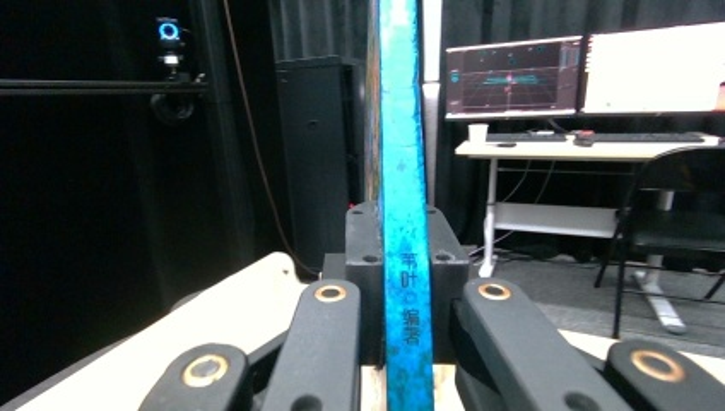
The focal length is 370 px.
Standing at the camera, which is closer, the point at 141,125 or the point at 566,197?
the point at 141,125

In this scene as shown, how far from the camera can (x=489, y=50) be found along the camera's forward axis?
1.810 metres

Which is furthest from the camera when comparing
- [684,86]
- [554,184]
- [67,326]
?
[554,184]

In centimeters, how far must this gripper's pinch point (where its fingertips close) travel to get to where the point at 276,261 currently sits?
32.4

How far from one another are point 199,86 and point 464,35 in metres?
1.306

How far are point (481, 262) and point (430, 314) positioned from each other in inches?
84.05

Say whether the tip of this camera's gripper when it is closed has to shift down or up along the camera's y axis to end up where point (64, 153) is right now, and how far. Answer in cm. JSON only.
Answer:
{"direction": "up", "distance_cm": 15.8}

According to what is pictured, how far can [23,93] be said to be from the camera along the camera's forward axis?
3.147 feet

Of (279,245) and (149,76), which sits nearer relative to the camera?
(149,76)

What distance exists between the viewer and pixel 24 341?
40.39 inches

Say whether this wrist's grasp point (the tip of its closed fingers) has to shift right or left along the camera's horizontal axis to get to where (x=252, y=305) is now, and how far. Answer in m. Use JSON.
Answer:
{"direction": "left", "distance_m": 0.124}

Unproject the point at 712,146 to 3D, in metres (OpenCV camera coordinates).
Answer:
(1.171, -0.197, 1.235)

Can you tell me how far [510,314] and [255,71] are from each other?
67.25 inches

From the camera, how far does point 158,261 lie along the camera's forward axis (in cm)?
140.6

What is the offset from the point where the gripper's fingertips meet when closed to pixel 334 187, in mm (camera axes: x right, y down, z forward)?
(-142, -92, 1692)

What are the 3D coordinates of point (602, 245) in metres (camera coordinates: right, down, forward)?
(1.293, 0.217, 1.983)

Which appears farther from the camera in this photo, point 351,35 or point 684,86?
point 351,35

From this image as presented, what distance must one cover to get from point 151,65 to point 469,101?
1.427 m

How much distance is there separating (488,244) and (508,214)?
7.51 inches

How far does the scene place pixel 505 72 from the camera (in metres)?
1.811

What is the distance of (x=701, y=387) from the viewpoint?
5.0 centimetres

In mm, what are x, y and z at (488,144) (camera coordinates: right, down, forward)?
(574, -275, 1688)

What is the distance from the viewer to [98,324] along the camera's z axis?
3.971 feet

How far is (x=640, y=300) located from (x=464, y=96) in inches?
49.44

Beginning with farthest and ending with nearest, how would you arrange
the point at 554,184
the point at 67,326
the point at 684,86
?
the point at 554,184, the point at 684,86, the point at 67,326

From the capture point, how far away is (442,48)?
6.317 feet

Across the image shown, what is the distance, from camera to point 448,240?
86 mm
